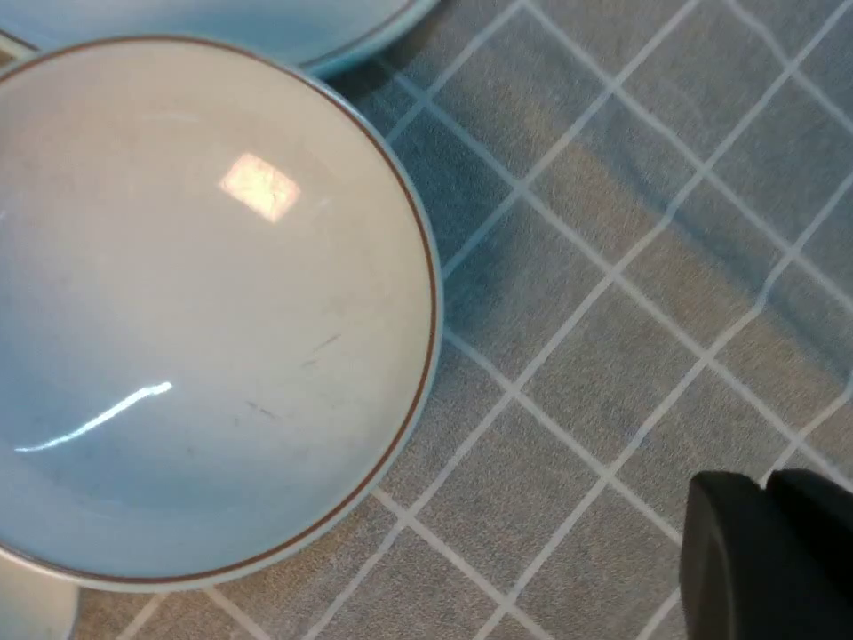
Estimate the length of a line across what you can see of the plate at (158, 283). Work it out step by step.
Actual size: about 13.6 cm
Opposite edges: (156, 37), (156, 588)
Apparent size = 588 - 37 = 551 px
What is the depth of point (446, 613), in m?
0.23
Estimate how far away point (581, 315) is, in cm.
24.4
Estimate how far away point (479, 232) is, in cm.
24.1
